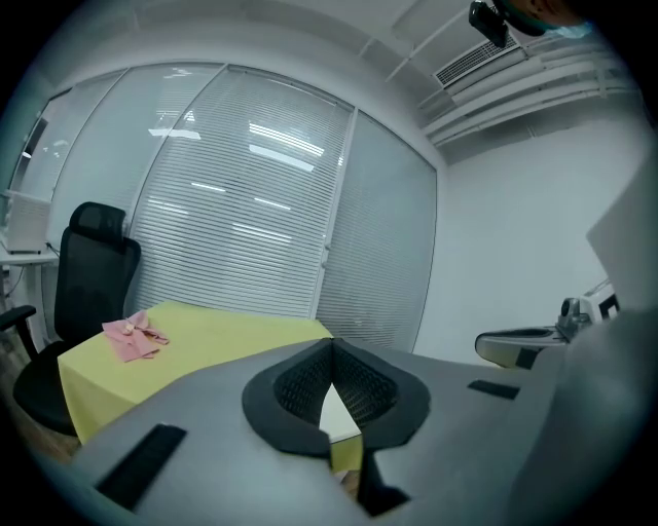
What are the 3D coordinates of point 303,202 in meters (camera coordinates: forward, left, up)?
(0.804, 0.142, 0.326)

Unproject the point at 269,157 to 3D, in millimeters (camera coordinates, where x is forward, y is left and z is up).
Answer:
(713, 324, 568)

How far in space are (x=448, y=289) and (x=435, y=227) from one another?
60.3cm

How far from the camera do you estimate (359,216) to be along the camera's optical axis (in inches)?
37.89

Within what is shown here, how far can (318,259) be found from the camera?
84.7 cm

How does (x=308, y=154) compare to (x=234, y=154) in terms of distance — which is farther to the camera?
(x=308, y=154)

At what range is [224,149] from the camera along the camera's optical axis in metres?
0.607

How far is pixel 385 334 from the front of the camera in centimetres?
108.3

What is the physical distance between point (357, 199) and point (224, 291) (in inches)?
36.16

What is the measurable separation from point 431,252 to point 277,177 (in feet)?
4.558

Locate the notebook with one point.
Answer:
(335,415)

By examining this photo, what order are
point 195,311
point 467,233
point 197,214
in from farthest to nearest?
point 467,233 > point 197,214 > point 195,311

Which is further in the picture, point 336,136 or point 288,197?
point 336,136

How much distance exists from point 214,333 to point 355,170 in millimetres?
1150

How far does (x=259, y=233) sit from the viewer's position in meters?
0.712

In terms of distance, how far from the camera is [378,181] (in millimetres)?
1025

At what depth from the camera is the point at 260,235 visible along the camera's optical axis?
2.343ft

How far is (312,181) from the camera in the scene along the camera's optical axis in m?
0.819
